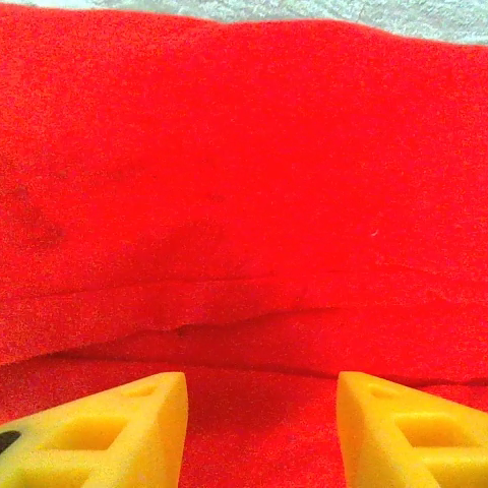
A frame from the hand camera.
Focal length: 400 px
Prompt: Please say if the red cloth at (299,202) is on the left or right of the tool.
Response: right

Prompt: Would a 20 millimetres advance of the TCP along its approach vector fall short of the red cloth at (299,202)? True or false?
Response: True

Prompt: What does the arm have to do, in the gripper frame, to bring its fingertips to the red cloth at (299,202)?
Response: 12 millimetres right, 27 millimetres up, 56 millimetres forward

